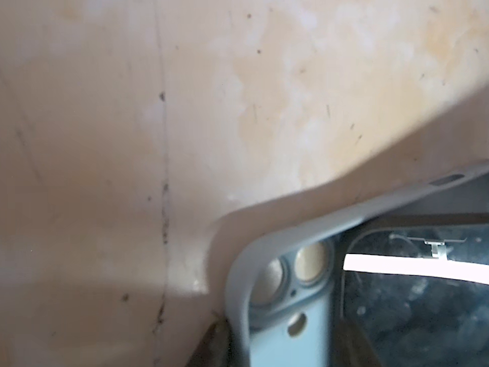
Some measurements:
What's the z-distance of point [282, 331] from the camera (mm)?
Approx. 112 mm
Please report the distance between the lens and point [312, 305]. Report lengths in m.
Approx. 0.115 m
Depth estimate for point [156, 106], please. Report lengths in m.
Approx. 0.083 m
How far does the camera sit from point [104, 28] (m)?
Approx. 0.074 m
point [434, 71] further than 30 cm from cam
No
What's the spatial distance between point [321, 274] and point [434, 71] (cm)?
Approx. 8.5 cm
